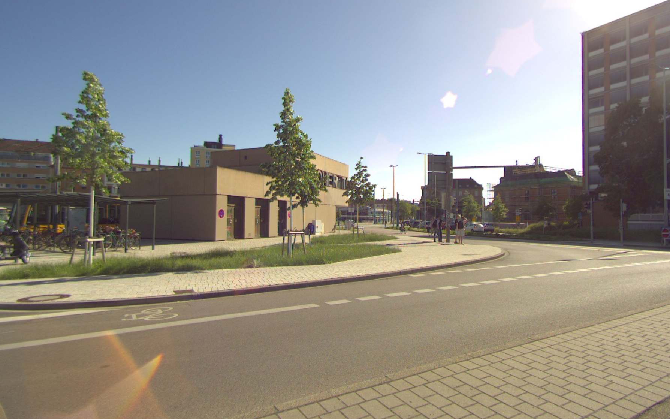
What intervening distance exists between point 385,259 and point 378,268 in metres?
2.47

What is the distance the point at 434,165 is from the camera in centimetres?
2650

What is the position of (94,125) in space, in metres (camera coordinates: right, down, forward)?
(-7.52, -2.53, 11.46)

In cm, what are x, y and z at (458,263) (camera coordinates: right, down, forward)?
(407, 170, 1215)

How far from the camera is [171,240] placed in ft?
71.2

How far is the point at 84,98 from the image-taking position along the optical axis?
1129cm

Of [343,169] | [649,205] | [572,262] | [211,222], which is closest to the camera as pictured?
[572,262]

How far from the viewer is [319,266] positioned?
10697mm

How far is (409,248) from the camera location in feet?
59.4

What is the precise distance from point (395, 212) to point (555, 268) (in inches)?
2596

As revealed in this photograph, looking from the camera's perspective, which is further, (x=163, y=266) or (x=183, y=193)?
(x=183, y=193)

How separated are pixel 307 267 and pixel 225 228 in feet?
50.1

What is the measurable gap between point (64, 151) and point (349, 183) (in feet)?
61.6

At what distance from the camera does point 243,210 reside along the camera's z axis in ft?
84.5

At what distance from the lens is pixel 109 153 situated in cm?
1126

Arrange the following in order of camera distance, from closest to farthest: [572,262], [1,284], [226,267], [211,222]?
[1,284]
[226,267]
[572,262]
[211,222]

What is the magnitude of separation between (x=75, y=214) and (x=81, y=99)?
15665mm

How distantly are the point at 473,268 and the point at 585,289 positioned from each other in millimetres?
3490

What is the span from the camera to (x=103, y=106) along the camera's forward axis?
11.7m

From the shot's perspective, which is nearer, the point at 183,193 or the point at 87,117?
the point at 87,117

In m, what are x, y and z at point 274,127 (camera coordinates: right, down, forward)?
(-2.29, -2.95, 13.80)

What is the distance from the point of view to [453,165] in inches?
1041

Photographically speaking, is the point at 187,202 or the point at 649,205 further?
the point at 649,205
